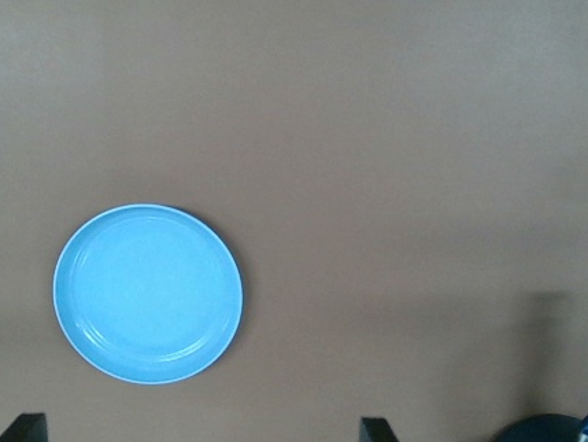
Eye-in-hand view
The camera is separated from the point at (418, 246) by 57.6 cm.
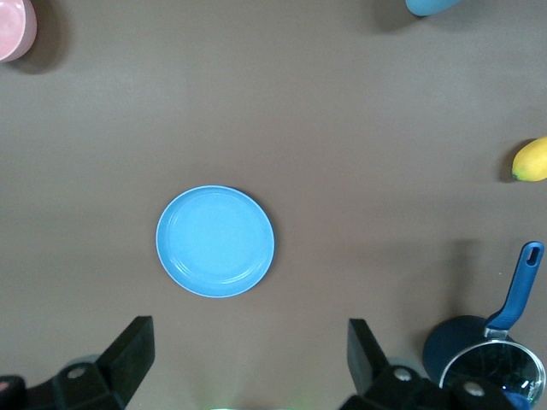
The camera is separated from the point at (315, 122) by 52.8 cm.
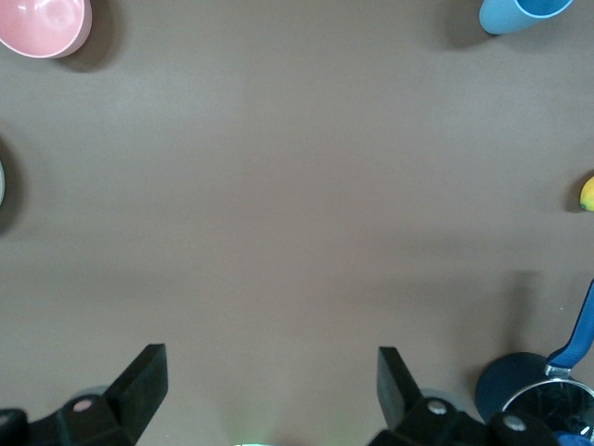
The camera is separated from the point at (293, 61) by 52.3 cm.
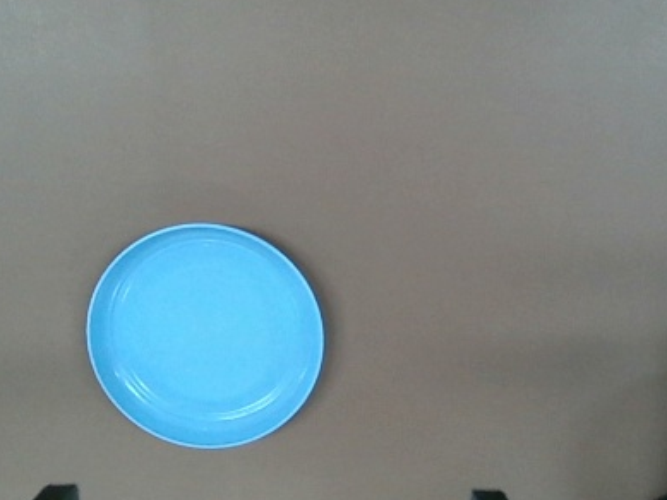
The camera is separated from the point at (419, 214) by 55.3 cm.
